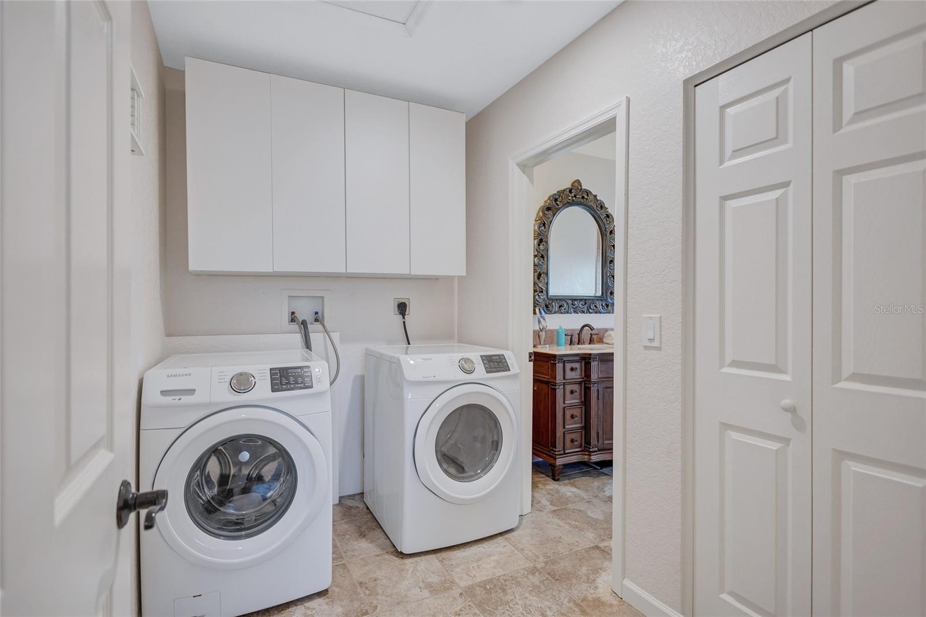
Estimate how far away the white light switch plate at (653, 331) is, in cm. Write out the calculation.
Edges: (652, 315), (652, 347)
Physical size ≈ 11.8 cm
Size in pixels = 347 - 315 = 32 px
Focal length ≈ 470 px
Distance = focal length · physical size / size in pixels = 470 · 11.8 / 32 = 173.3 cm
